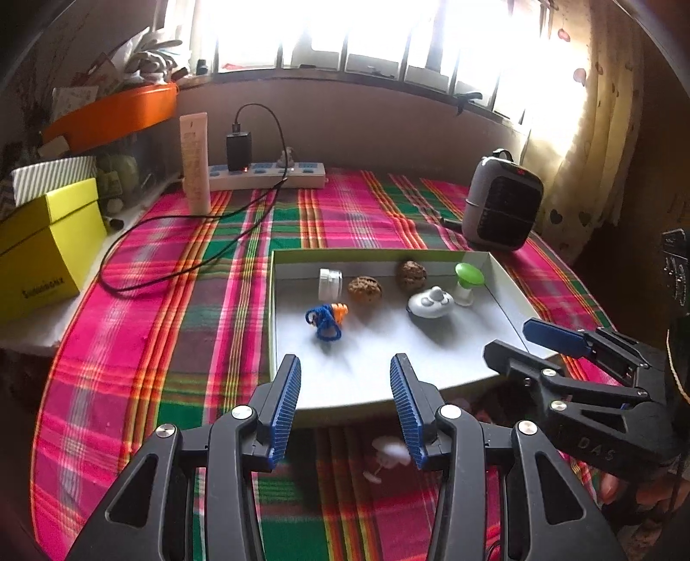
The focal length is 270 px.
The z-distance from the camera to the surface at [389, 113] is 19.4 inches.
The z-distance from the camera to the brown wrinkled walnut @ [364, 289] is 8.7 inches.
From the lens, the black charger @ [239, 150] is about 14.9 inches away.
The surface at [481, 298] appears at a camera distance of 10.5 inches.
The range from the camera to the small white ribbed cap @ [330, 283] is 8.6 inches.
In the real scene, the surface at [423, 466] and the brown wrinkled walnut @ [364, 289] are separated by 6.5 inches, point to point.
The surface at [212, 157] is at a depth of 18.8 inches.
